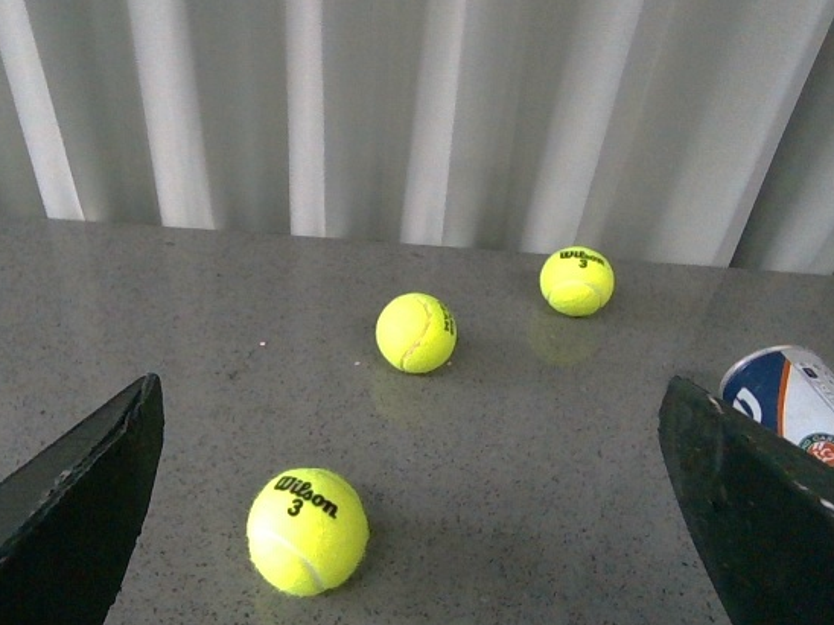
**Question:** the ball at (306,523) how wide
Measure in cm. Round it.
**Answer:** 7

